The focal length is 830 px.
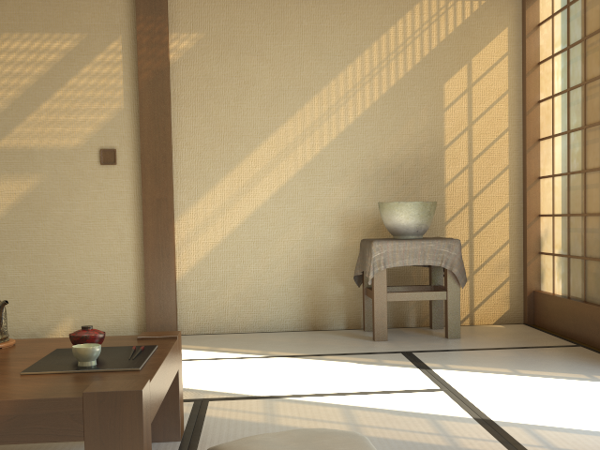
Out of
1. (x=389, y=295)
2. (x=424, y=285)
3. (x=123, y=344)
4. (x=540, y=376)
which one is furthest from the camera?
(x=424, y=285)

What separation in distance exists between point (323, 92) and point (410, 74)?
583 mm

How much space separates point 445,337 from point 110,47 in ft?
9.09

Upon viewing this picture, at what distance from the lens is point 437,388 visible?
345 cm

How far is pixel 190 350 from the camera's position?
4693mm

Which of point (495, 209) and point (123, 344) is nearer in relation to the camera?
point (123, 344)

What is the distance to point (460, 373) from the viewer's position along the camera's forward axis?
12.4ft

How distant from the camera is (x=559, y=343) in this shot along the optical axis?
457 cm

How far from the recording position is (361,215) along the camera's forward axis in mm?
5477

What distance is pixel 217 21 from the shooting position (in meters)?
5.42

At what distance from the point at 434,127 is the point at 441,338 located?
4.81 feet

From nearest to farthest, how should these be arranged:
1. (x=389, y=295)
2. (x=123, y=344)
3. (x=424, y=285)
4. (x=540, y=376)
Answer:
(x=123, y=344) → (x=540, y=376) → (x=389, y=295) → (x=424, y=285)

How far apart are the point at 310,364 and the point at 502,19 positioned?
2.80 meters

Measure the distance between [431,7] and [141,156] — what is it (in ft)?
6.94

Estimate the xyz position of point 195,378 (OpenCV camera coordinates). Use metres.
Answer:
(-0.48, 0.71, 3.84)

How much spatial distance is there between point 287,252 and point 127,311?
1.10 meters

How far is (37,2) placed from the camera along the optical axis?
17.6ft

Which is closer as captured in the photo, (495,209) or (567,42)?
(567,42)

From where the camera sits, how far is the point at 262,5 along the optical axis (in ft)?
17.8

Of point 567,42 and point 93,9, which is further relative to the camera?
point 93,9

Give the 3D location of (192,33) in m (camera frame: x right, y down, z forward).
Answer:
(-0.68, -1.22, 5.41)

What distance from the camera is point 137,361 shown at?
2.27 meters

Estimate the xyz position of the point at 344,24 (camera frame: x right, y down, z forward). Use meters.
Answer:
(0.29, -1.30, 5.47)
